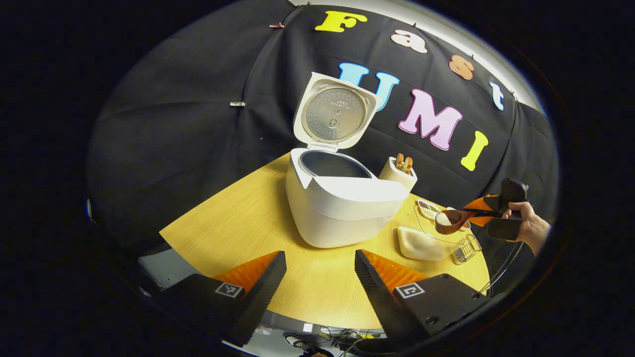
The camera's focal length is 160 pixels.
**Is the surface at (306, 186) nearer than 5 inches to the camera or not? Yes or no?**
no

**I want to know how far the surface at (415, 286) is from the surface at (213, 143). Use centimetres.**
96.5

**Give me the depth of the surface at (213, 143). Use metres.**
0.707

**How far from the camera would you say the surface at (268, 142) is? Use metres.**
0.886

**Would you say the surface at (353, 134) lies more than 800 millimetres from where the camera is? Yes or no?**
no

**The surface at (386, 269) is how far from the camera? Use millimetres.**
99

